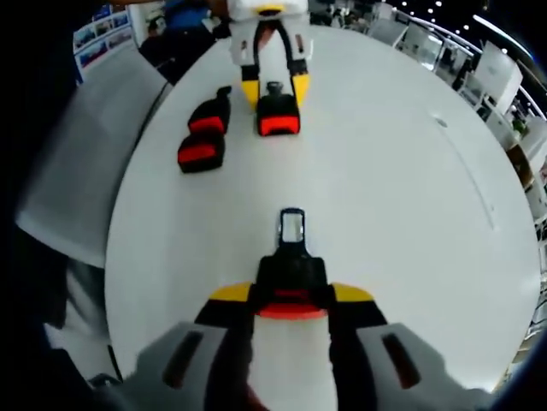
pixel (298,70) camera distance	17.1 centimetres
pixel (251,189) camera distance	17.8 centimetres
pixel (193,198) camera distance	17.5 centimetres
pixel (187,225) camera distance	16.1 centimetres
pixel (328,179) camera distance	18.4 centimetres
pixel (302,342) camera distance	11.5 centimetres
